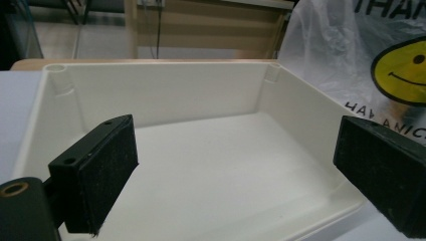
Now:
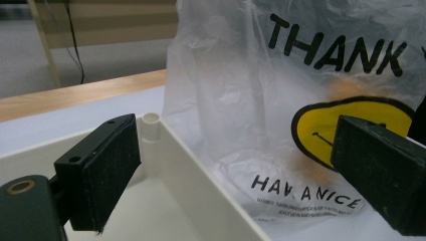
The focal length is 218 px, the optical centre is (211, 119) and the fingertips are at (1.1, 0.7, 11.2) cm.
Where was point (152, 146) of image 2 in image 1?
[271, 85]
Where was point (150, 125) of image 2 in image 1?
[275, 68]
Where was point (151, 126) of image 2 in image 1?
[275, 69]
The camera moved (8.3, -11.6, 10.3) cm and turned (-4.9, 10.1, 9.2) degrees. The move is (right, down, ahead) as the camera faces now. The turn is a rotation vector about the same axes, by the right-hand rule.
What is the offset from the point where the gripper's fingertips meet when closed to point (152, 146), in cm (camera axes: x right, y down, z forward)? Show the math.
In image 1: (271, 85)
Lens distortion: small
Corrected for the turn = (271, 85) rotated by (4.9, -10.1, -9.2) degrees = (224, 61)
Shift in y = 61 - 146 = -85 px
Pixels from centre = 61 - 119 = -58 px
Depth = (focal length * move down - pixels from centre * move ahead) / shift = (218 * (-11.6) - (-58) * 10.3) / (-85) = (-2528.8 - (-597.4)) / (-85) = -1931.4 / (-85) = 22.7 cm
Right of the camera = (x - centre x) * depth / focal length = (152 - 211) * 22.7 / 218 = -6.1 cm
Down from the camera = (y - centre y) * depth / focal length = (146 - 119) * 22.7 / 218 = 2.8 cm
From the fingertips = (right, down, depth) - fingertips = (-6.1, 2.8, 22.7) - (1.1, 0.7, 11.2) = (-7.2, 2.1, 11.5) cm
Between the fingers? no
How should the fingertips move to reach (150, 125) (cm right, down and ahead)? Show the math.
In image 1: (275, 68)
Lens distortion: small
Corrected for the turn = (275, 68) rotated by (4.9, -10.1, -9.2) degrees = (226, 43)
Shift in y = 43 - 125 = -82 px
Pixels from centre = 43 - 119 = -76 px
Depth = (focal length * move down - pixels from centre * move ahead) / shift = (218 * (-11.6) - (-76) * 10.3) / (-82) = (-2528.8 - (-782.8)) / (-82) = -1746 / (-82) = 21.3 cm
Right of the camera = (x - centre x) * depth / focal length = (150 - 211) * 21.3 / 218 = -6.0 cm
Down from the camera = (y - centre y) * depth / focal length = (125 - 119) * 21.3 / 218 = 0.6 cm
From the fingertips = (right, down, depth) - fingertips = (-6.0, 0.6, 21.3) - (1.1, 0.7, 11.2) = (-7.1, -0.1, 10.1) cm
Between the fingers? no
